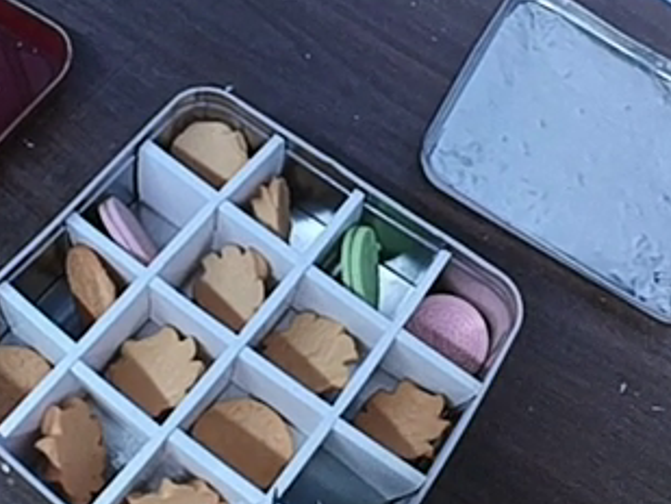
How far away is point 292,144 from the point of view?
12.79 inches

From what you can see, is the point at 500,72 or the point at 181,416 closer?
the point at 181,416

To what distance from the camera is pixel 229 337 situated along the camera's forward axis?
11.18 inches

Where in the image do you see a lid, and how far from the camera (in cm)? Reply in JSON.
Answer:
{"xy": [585, 150], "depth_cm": 42.3}

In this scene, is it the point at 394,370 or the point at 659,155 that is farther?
the point at 659,155

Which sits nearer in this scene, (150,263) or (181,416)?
(181,416)

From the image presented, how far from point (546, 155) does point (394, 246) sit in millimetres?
138

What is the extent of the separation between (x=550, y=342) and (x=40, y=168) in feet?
0.899

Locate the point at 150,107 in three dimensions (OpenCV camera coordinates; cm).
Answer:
(-9.9, -7.7, 38.3)

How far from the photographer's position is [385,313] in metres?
0.324

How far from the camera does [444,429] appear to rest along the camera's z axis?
0.296 meters

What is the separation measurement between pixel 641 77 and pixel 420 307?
0.862 ft

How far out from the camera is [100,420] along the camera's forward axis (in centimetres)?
27.2

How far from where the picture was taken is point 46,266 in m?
0.293

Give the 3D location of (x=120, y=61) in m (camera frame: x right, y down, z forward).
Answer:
(-0.121, -0.105, 0.392)

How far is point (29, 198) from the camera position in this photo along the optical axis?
0.345m

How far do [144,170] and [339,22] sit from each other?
0.181m

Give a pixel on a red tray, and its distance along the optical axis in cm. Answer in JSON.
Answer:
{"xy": [9, 74], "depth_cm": 36.8}

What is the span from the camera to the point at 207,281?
0.309m
